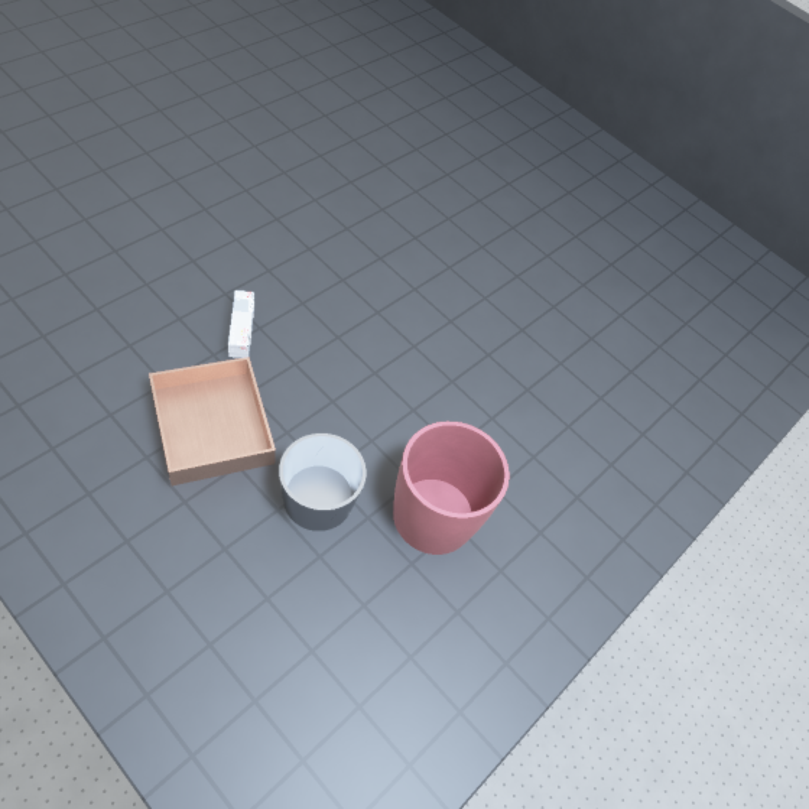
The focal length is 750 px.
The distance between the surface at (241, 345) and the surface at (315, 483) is 15.8 centimeters.
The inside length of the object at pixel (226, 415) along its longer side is 10.0 centimeters.
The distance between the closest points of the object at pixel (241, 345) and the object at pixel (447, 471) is 20.0 centimeters.
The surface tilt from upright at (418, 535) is 5 degrees.
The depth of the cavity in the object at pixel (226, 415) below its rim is 2.3 centimeters.
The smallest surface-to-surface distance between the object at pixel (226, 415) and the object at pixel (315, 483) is 1.9 centimeters.
